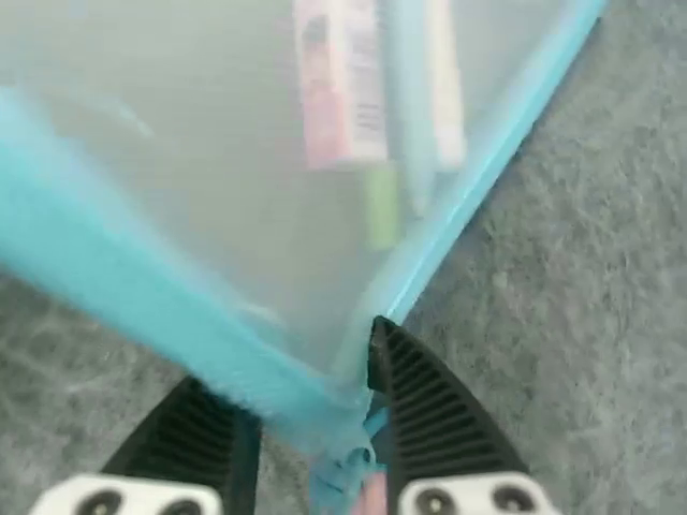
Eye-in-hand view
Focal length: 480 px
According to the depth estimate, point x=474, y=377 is 0.176 m from the camera.
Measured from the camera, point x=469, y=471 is 0.082 m away.
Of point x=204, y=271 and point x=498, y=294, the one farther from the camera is point x=498, y=294.
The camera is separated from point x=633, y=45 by 0.192 m.
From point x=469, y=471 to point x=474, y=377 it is 0.098 m.
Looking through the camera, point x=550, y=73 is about 0.176 m away.
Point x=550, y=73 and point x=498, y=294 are 0.082 m apart.
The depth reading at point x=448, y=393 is 0.100 m.
